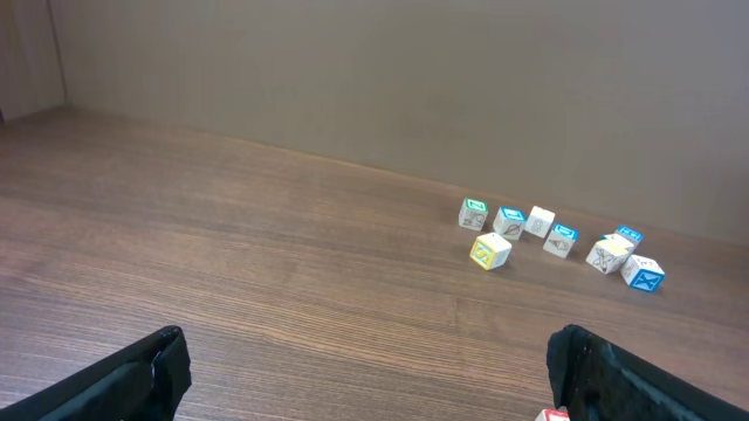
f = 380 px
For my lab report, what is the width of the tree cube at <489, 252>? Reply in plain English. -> Just about 0.041 m.
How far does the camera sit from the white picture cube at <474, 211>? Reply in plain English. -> Looks like 0.498 m.
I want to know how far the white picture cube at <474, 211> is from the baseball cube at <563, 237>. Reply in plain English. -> Straight line: 0.117 m.
